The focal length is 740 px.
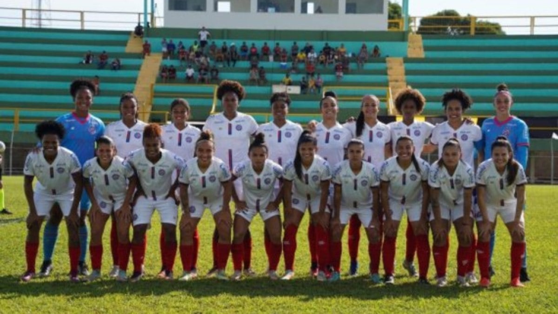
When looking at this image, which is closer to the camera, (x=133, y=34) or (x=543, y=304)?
(x=543, y=304)

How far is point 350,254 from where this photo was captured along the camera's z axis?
7.77 meters

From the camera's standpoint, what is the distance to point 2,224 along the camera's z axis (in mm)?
11523

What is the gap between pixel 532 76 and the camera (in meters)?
32.7

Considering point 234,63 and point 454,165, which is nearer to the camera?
point 454,165

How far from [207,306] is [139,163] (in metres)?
1.89

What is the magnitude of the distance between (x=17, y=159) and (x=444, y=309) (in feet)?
77.3

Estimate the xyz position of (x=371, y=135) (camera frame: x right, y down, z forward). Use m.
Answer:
(0.98, -0.23, 7.84)

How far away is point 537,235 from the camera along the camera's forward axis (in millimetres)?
10805

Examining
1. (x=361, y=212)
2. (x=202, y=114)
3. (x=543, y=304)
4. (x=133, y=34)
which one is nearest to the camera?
(x=543, y=304)

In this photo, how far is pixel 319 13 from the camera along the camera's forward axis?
3666 cm

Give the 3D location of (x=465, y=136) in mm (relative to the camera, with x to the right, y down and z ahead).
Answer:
(1915, -215, 7578)

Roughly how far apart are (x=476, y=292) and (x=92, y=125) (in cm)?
420

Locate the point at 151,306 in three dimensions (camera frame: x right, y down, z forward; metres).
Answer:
(-1.03, 1.21, 5.98)

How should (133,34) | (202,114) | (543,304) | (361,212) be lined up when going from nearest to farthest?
1. (543,304)
2. (361,212)
3. (202,114)
4. (133,34)

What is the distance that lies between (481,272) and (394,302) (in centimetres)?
125

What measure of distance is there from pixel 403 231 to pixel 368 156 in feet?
12.4

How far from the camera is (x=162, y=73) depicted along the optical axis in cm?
3228

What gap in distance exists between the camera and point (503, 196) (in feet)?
23.4

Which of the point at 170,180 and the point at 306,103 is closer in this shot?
the point at 170,180

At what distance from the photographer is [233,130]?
26.2 ft

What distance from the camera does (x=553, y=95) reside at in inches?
1251

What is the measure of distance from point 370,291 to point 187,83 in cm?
2605
